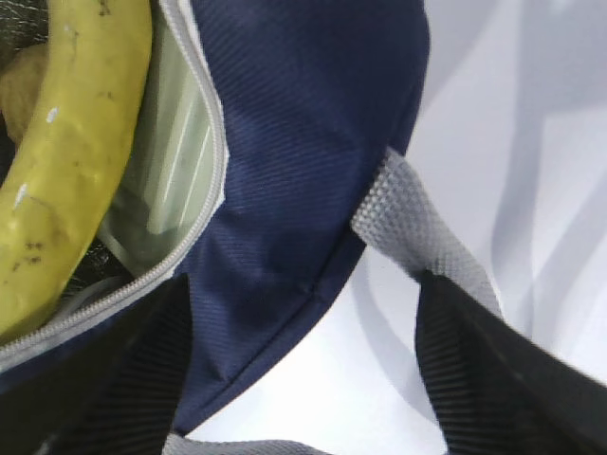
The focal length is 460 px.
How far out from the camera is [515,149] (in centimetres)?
18.1

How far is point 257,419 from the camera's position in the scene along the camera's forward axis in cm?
27.1

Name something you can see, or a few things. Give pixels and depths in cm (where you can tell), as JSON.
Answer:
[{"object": "banana", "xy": [76, 152], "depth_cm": 16.4}, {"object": "lunch box", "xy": [175, 161]}]

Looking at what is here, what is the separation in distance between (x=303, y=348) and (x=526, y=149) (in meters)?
0.145

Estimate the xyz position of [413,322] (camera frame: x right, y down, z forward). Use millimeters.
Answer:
(48, 51, 210)

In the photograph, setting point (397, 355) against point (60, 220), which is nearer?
point (60, 220)

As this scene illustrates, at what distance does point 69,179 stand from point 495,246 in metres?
0.163

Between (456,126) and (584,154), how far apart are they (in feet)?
0.154

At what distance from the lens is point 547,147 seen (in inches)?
6.87

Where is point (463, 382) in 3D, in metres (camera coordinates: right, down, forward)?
(0.031, 0.034, 0.093)

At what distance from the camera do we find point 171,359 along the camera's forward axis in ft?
0.345

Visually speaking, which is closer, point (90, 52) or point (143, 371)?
point (143, 371)

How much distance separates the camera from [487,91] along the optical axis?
0.602 ft

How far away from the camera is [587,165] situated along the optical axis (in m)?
0.168

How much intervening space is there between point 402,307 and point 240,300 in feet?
0.329

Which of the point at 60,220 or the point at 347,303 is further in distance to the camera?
the point at 347,303

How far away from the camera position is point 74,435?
0.063m

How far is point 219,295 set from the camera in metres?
0.140
